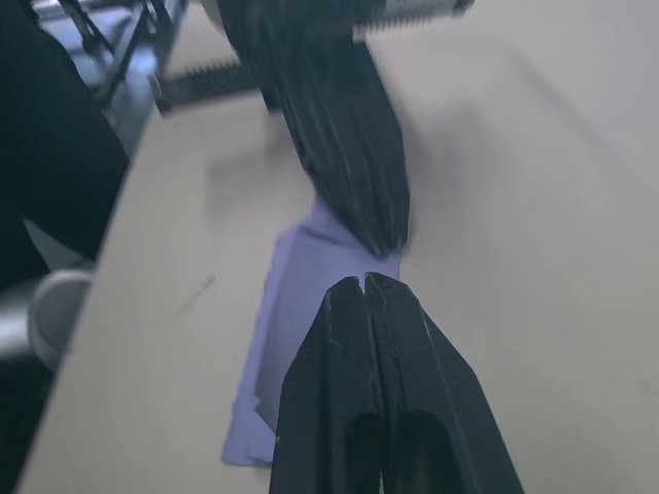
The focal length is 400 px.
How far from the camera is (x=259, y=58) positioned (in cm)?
13.8

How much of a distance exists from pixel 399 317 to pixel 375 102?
8.5cm

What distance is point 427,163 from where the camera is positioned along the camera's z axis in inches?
6.76

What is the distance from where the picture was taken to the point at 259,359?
0.411 ft

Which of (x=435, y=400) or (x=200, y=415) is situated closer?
(x=435, y=400)

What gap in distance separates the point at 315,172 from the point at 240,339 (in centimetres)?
6.0

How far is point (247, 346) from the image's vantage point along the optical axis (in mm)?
130

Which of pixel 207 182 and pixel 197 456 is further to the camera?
pixel 207 182

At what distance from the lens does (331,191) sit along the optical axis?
0.434 ft

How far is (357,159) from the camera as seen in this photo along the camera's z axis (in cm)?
12.7

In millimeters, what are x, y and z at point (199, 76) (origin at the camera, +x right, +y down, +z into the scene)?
(-49, -63, 147)

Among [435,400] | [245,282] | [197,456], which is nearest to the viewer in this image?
[435,400]

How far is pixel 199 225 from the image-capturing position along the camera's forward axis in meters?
0.17

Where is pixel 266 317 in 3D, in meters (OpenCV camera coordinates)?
(-0.021, 0.024, 0.134)

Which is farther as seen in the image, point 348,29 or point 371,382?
point 348,29

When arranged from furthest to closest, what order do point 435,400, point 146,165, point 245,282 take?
point 146,165
point 245,282
point 435,400

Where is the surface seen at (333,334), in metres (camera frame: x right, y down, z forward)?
(0.001, 0.015, 0.069)

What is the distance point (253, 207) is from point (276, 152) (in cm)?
3.4

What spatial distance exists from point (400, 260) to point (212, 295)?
0.222 feet

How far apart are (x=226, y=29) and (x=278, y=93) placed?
0.03 m

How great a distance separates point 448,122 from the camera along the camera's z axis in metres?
0.19

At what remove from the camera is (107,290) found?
0.15m

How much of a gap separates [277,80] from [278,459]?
4.76 inches
